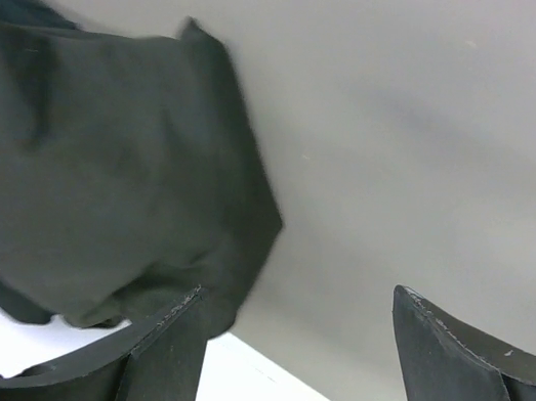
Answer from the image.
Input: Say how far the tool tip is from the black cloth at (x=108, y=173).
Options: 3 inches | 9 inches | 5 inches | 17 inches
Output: 5 inches
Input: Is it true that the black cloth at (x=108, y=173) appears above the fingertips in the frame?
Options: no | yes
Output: yes
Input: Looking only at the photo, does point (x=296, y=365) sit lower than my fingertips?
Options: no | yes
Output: yes
